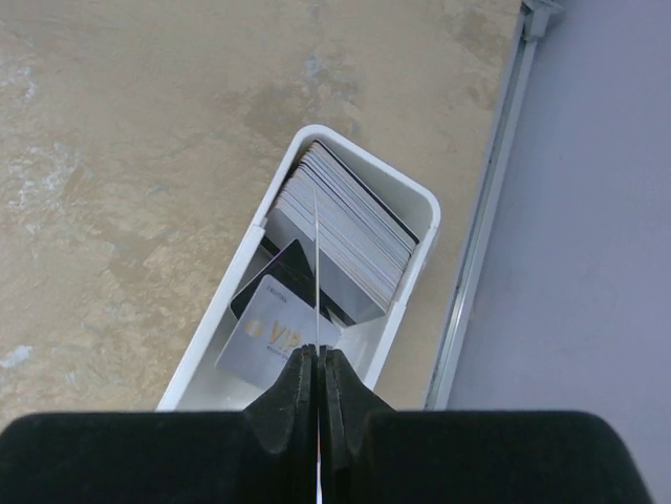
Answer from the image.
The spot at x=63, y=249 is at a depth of 0.253 m.
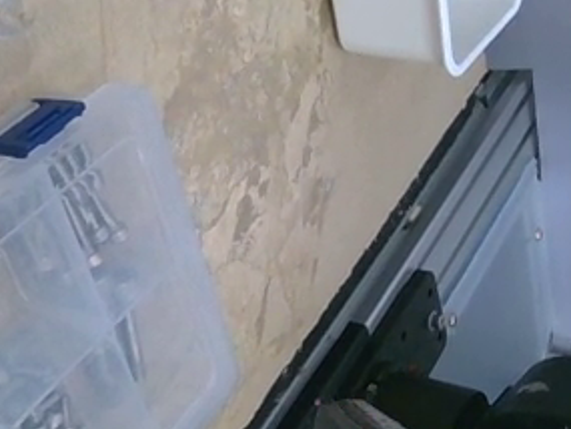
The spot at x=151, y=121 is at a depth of 0.276 m.
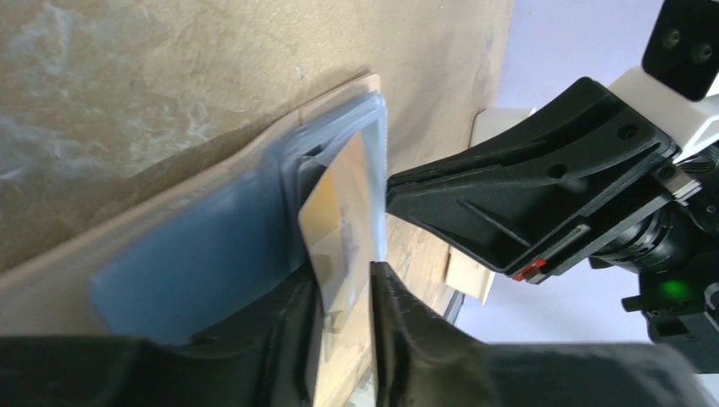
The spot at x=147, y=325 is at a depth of 0.098 m.
